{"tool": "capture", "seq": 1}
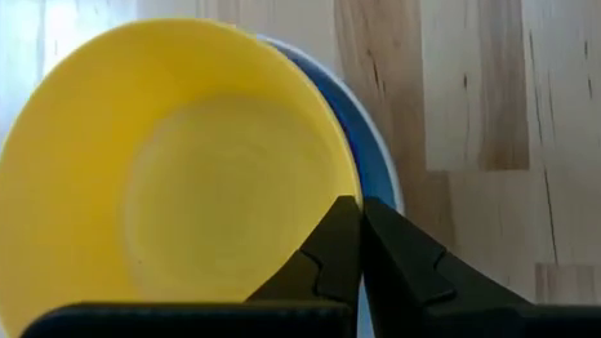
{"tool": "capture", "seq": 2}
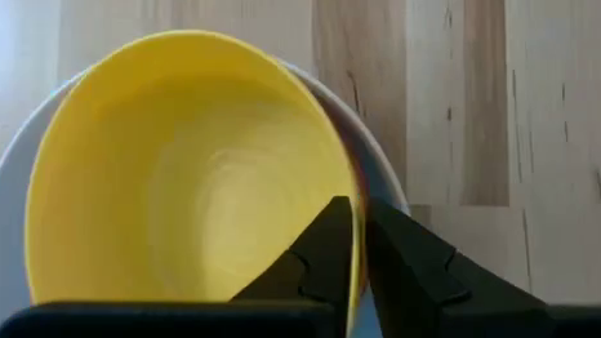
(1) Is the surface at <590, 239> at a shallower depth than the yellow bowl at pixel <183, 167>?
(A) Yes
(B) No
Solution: B
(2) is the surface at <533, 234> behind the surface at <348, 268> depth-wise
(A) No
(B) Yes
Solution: B
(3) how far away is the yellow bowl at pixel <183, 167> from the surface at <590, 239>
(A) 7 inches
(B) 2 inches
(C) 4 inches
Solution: A
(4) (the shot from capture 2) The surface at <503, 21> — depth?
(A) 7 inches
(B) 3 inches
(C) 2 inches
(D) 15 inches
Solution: A
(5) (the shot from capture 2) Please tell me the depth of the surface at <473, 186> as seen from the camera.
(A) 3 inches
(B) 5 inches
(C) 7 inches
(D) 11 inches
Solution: C
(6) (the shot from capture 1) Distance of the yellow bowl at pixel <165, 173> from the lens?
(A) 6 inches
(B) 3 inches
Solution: A
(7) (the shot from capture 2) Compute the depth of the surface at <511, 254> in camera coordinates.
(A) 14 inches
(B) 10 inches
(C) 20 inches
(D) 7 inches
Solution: D
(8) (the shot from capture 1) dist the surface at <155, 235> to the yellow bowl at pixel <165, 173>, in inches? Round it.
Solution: 1 inch
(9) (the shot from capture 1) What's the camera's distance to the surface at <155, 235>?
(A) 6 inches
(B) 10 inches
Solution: A
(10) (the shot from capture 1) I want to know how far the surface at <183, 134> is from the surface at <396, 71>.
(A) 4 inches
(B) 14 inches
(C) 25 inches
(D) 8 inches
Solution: A
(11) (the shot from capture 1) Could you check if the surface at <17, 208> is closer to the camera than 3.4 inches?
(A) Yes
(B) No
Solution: B
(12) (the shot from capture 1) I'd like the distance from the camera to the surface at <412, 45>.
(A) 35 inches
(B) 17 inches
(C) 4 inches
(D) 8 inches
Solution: D
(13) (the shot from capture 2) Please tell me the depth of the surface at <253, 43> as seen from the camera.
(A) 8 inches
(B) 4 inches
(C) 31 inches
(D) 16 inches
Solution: A
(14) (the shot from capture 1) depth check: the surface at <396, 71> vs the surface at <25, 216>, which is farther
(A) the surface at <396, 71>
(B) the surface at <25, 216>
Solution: A
